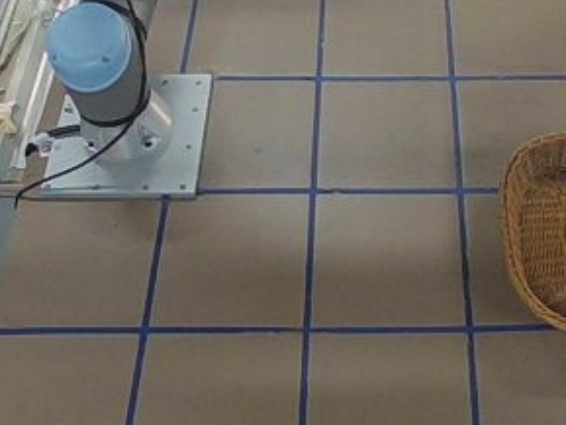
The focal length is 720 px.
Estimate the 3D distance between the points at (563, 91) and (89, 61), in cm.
78.5
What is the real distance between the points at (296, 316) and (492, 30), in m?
0.67
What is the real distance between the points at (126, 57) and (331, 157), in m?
0.36
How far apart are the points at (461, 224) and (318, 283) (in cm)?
24.7
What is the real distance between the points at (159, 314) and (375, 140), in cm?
45.3
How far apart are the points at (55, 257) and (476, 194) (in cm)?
67.5
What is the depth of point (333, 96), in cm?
128.1
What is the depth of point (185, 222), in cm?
115.6
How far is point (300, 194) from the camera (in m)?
1.18
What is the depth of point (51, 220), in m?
1.16
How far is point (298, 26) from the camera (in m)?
1.36
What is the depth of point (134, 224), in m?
1.16
